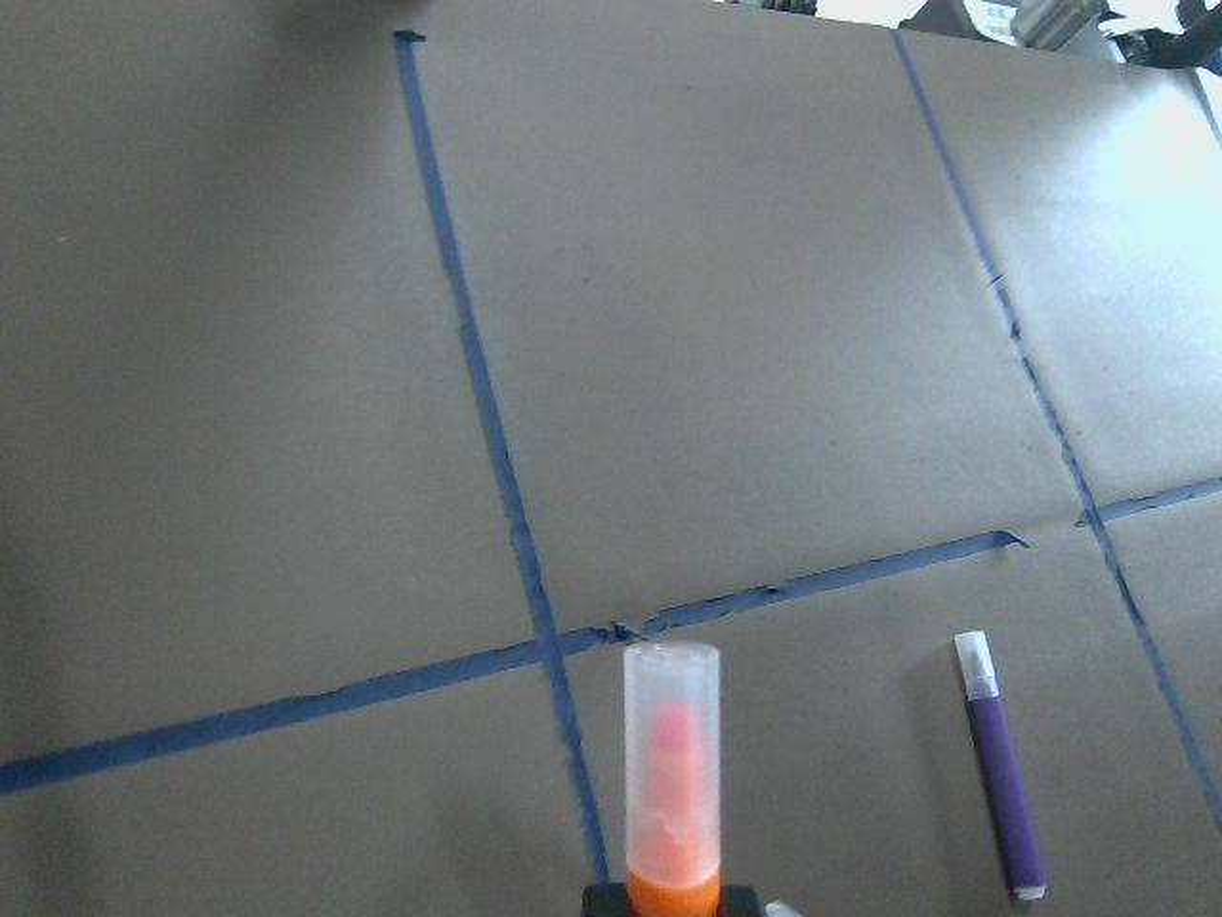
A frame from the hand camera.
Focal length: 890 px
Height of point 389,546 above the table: 0.00 m
